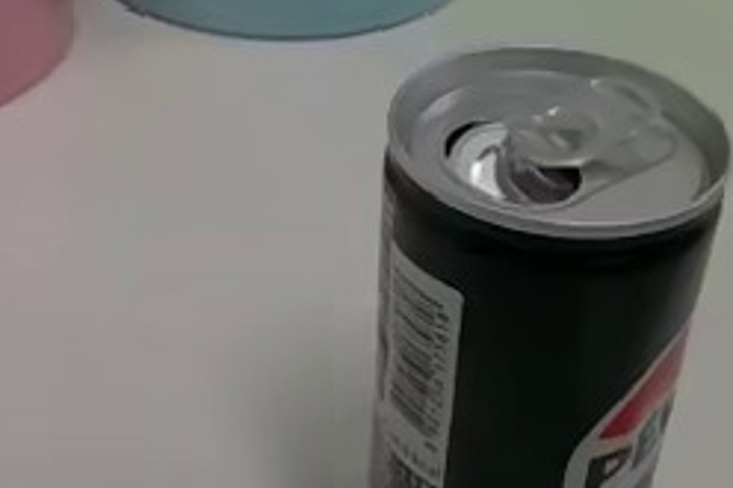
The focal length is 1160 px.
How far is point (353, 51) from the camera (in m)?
0.41
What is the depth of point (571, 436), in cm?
17.7
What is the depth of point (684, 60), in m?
0.42
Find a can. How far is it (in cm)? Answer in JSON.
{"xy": [542, 261], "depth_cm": 15.9}
